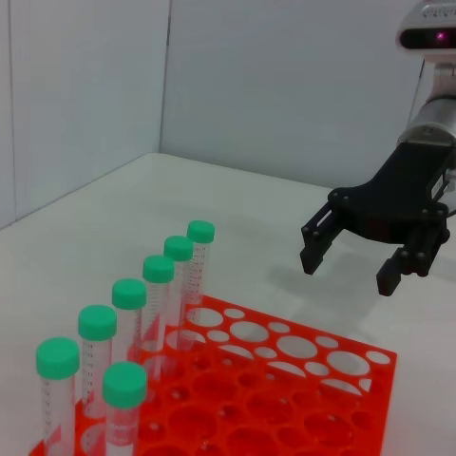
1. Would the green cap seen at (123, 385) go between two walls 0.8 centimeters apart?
no
